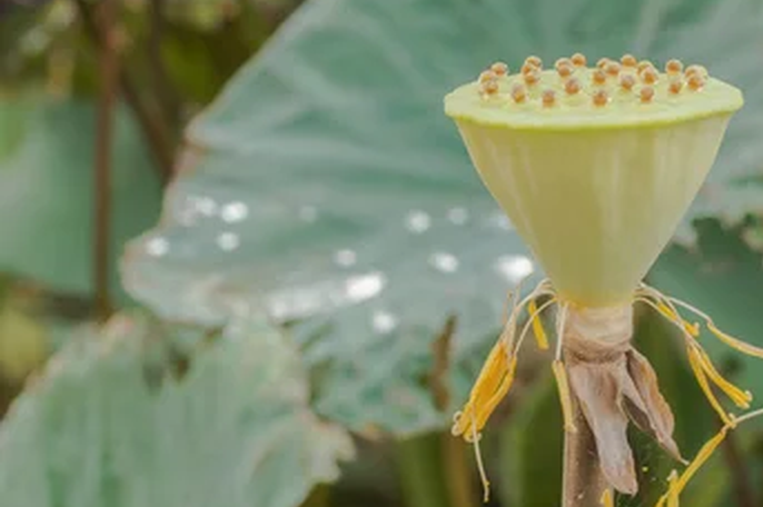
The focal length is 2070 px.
Does the gap between the lens and the green lotus seed pod near 595,163 exceed 30 cm? Return a boolean. -> true
Please report the distance between the lens and the large green leaf near 421,25. In centimetres, please. Reply in plain English. -> I'd estimate 87.3 cm.
Judging by depth only, is the spot at pixel 365,101 nearer to the viewer than the spot at pixel 612,450? Return a boolean. -> false
What's the camera depth reading for the spot at pixel 161,419 in centimetres? Reply in plain English. -> Somewhere near 81.8 cm.
What's the distance from my viewpoint to the spot at pixel 308,214 in centimetres? Reply in plain English. -> That's 85.0 cm.
I'm wondering how far the large green leaf near 421,25 is from the green lotus seed pod near 595,163. In centimetres, please. Reply in plain English. -> Around 42.3 cm.
